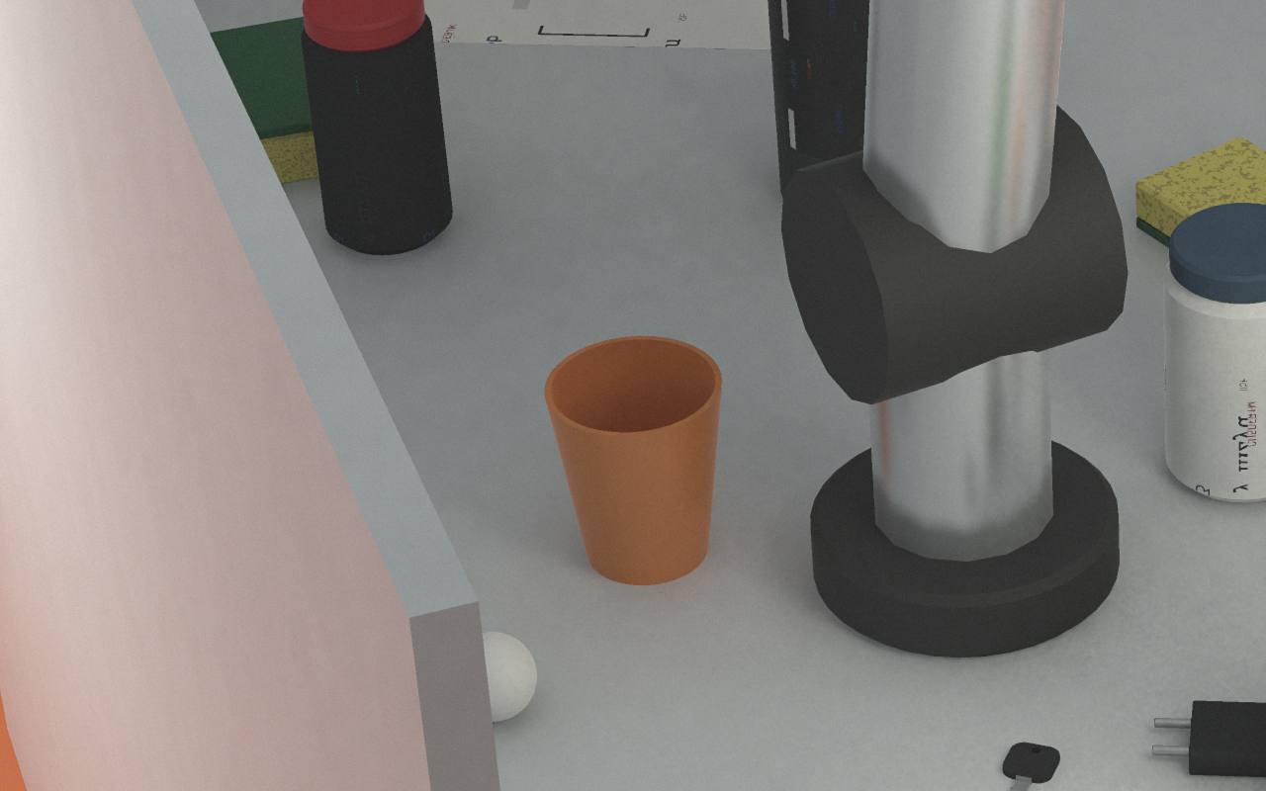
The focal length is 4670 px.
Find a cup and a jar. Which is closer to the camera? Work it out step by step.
Cup: at (639, 453), depth ≈ 209.8 cm
Jar: at (377, 123), depth ≈ 235.5 cm
Comparison: 209.8 < 235.5
Closer: cup
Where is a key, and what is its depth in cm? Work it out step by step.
Pixel: (1030, 764)
Opposite edges: (1003, 766), (1056, 766)
Apparent size = 1056 - 1003 = 53 px
Real size ≈ 2.3 cm
Distance from the camera = focal length * real size / apparent size = 4670 * 2.3 / 53 = 202.7 cm
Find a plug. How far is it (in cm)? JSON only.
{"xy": [1221, 739], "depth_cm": 200.7}
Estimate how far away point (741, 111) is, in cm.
249.9
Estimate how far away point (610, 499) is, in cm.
212.0
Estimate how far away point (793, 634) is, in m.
2.114
